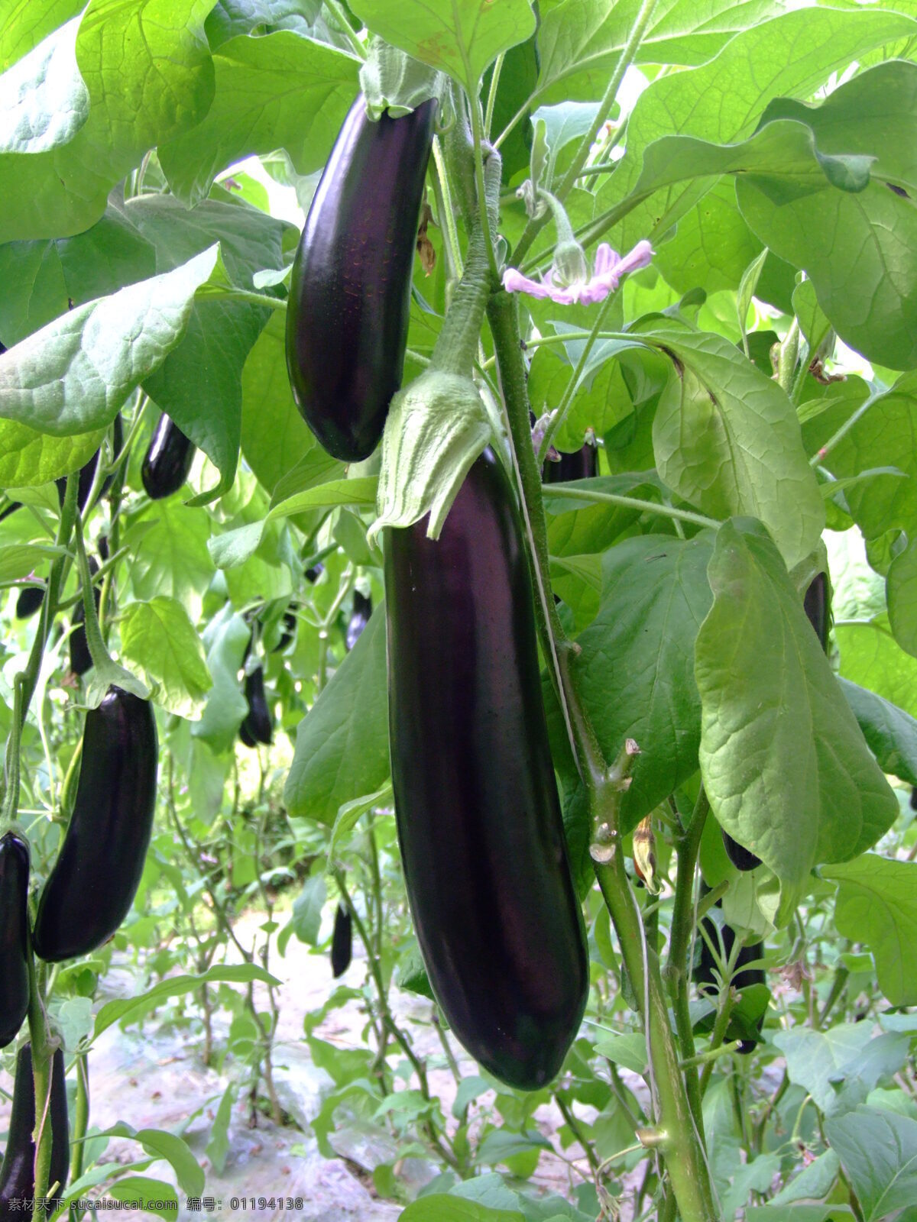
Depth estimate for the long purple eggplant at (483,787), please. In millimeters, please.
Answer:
Depth: 418 millimeters.
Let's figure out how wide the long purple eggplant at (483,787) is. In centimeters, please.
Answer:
About 5 centimeters.
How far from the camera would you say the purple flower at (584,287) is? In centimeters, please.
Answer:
The camera is 43 centimeters from the purple flower at (584,287).
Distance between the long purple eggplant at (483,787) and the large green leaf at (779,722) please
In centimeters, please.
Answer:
Straight line: 10 centimeters.
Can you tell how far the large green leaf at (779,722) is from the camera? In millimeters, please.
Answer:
The depth is 424 millimeters.
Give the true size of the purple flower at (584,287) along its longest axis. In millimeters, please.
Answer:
About 50 millimeters, I think.
